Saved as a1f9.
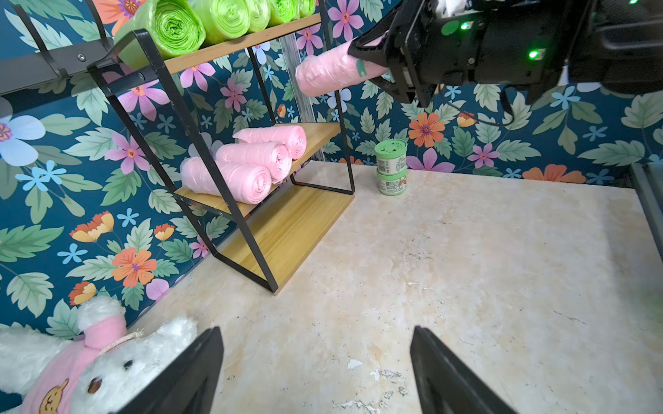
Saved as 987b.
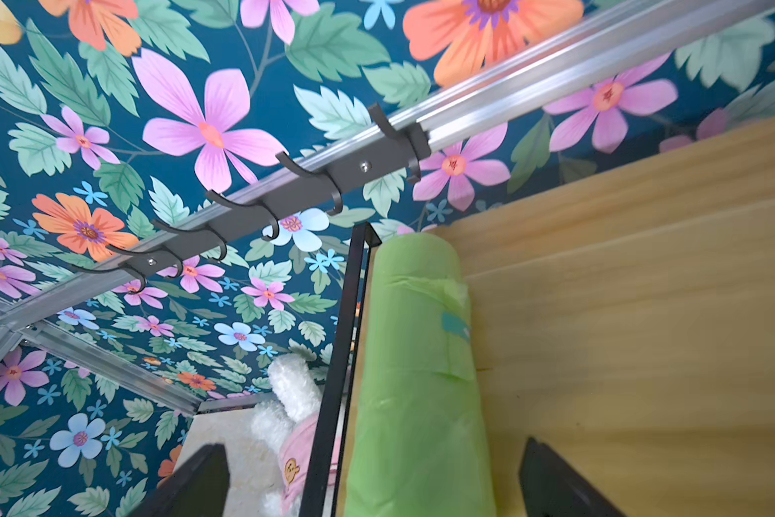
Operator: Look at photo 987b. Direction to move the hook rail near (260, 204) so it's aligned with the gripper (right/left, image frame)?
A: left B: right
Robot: B: right
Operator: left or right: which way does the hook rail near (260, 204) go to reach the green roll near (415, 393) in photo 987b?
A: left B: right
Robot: B: right
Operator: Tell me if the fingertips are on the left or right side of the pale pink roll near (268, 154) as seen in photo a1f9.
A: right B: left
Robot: A: right
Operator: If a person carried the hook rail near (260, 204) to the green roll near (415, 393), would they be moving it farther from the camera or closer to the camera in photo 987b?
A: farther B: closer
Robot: B: closer
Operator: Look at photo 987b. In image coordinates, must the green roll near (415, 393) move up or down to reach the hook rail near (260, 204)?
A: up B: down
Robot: A: up
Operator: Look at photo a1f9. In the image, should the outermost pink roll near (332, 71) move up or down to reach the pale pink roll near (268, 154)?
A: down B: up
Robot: A: down
